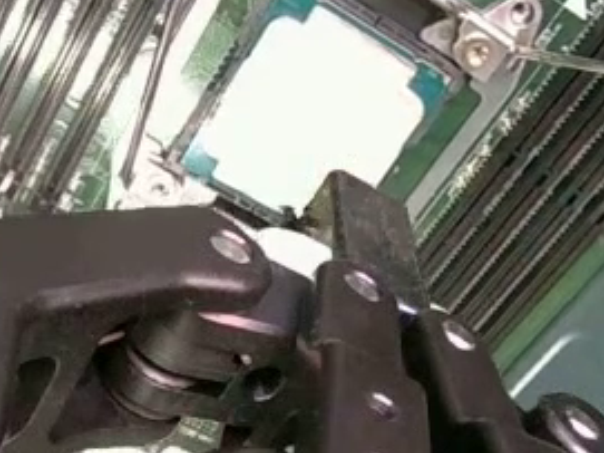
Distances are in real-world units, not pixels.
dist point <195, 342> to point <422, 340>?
34 millimeters.
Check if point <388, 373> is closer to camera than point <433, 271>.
Yes.
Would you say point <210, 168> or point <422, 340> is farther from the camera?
Point <210, 168>.
